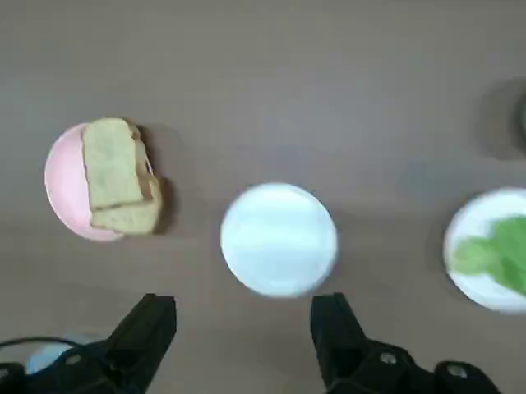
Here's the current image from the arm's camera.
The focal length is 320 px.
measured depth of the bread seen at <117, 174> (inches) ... 19.7
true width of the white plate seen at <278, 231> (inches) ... 7.3
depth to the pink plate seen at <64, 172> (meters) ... 0.547
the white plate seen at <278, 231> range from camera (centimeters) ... 51.8
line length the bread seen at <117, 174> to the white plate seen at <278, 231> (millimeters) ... 270
